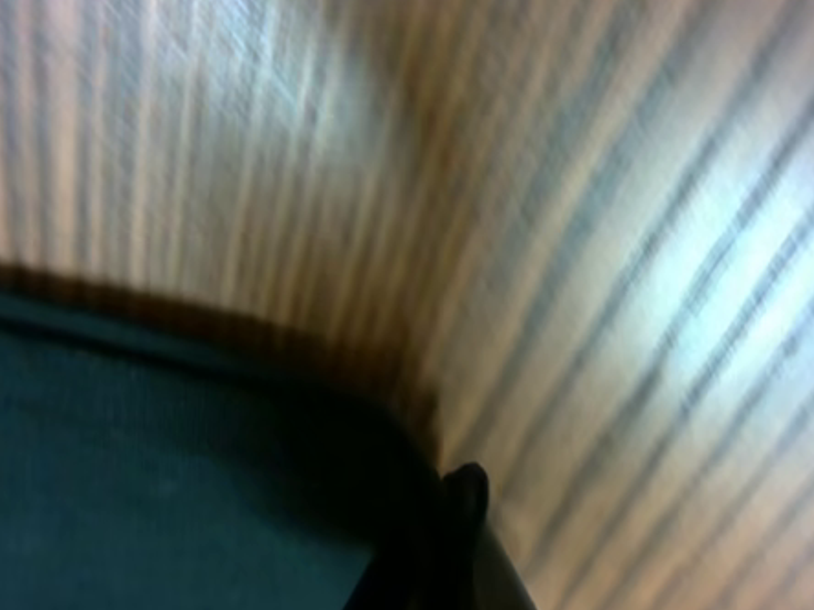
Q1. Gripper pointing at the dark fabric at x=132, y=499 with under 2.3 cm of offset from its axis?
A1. No

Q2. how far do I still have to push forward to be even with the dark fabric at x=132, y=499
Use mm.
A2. I'd say 8 mm.

